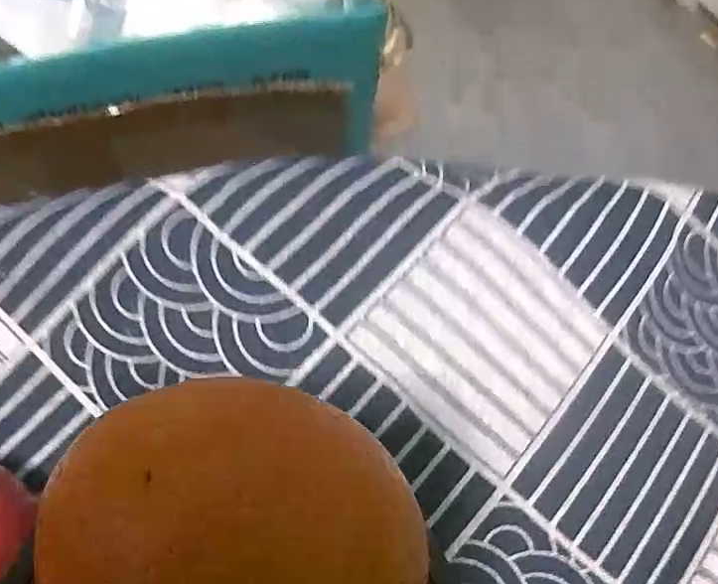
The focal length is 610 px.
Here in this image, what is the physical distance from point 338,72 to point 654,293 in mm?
243

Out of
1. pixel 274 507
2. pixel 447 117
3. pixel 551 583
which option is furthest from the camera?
pixel 447 117

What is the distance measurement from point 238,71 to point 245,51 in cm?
1.5

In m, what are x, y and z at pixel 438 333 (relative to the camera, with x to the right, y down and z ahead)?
(0.027, 0.013, 0.206)

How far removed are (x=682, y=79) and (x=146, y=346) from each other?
1.273 metres

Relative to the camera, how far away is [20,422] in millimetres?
176

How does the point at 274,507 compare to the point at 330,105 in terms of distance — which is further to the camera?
the point at 330,105

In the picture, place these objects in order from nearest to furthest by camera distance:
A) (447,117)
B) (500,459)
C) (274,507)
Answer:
(274,507)
(500,459)
(447,117)

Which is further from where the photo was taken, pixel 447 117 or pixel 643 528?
pixel 447 117

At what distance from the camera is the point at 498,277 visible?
214mm

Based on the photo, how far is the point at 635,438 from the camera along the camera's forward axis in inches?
7.87

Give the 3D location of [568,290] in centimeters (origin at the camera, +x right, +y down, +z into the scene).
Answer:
(7.8, -0.2, 21.8)

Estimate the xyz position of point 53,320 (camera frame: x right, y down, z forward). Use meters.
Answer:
(-0.102, 0.008, 0.188)

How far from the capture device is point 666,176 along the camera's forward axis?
90.4 centimetres

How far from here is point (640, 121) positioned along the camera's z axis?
97.9cm

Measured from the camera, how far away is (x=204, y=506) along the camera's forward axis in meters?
0.073

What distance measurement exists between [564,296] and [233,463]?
16.9 centimetres

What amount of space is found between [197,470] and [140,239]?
141mm

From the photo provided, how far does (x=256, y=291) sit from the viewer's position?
20.2cm

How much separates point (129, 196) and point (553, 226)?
6.10 inches

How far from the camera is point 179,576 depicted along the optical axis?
0.227 feet

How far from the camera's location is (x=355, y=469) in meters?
0.082
